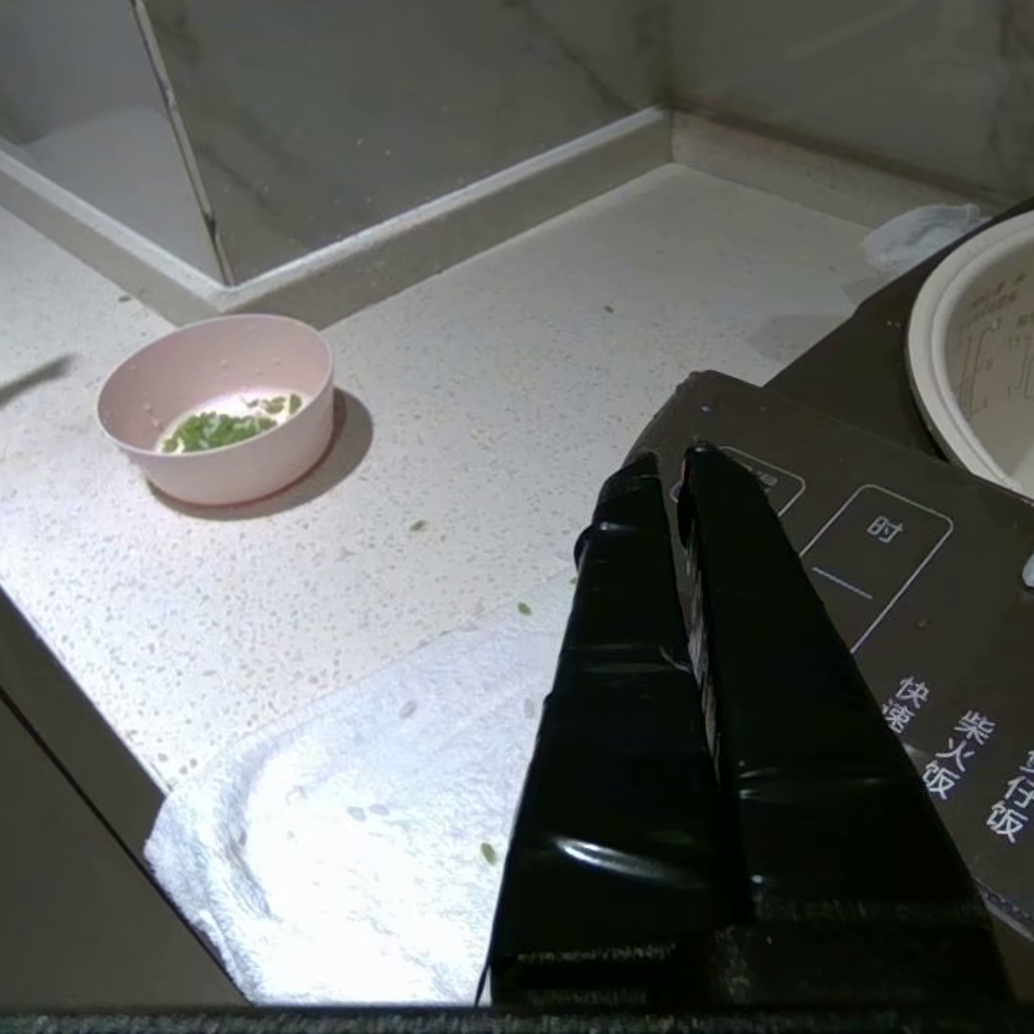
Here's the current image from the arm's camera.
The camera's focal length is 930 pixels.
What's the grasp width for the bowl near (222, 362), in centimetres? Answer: A grasp on the bowl near (222, 362) requires a jaw opening of about 11.9 cm.
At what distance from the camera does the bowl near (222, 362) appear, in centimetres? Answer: The camera is separated from the bowl near (222, 362) by 51.9 cm.
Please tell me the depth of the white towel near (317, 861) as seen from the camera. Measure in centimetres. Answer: From the viewpoint of this photo, the white towel near (317, 861) is 32.5 cm away.
